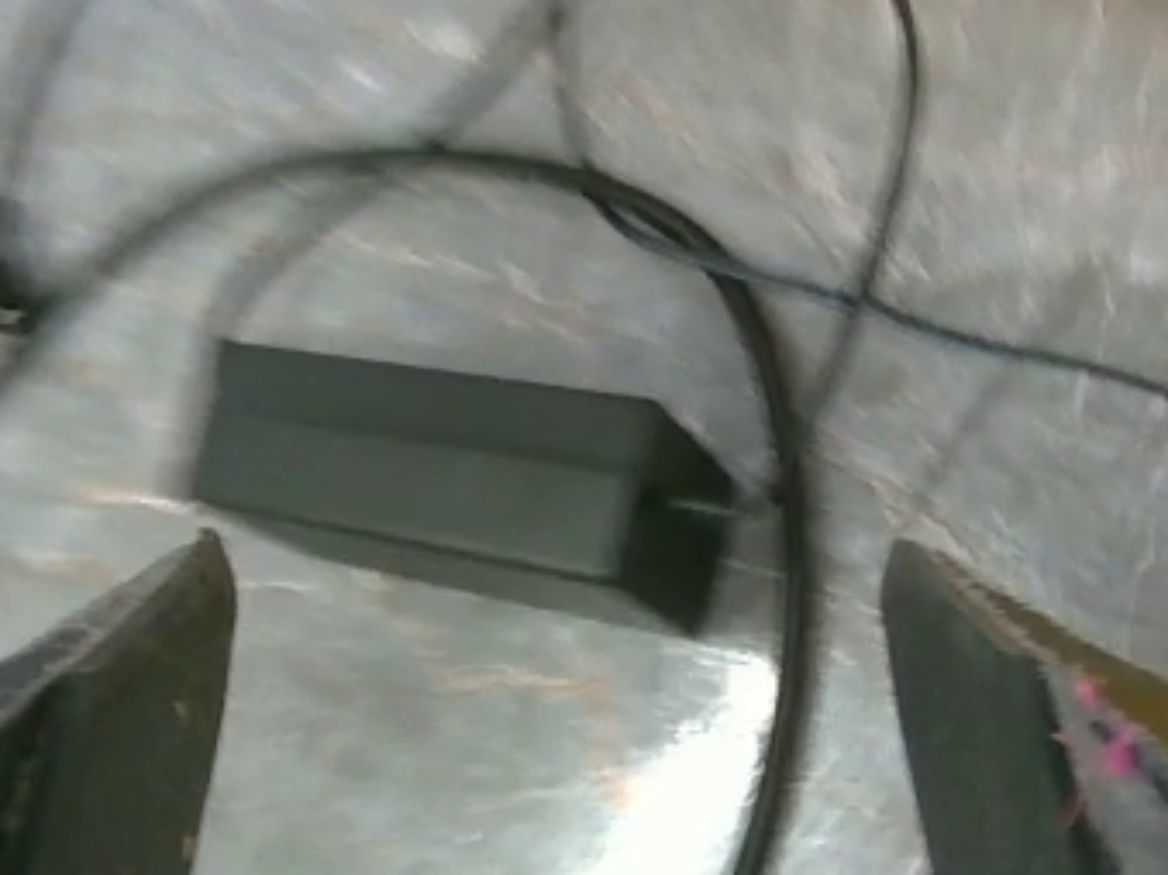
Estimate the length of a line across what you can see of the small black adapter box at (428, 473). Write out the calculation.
Real size ≈ 11.4 cm
Edge pixels: (201, 431), (729, 529)
Size in pixels = √((729 − 201)² + (529 − 431)²) = 537 px
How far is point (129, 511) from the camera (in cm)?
36.6
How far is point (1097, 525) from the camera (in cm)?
26.8
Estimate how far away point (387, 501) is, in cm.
26.5
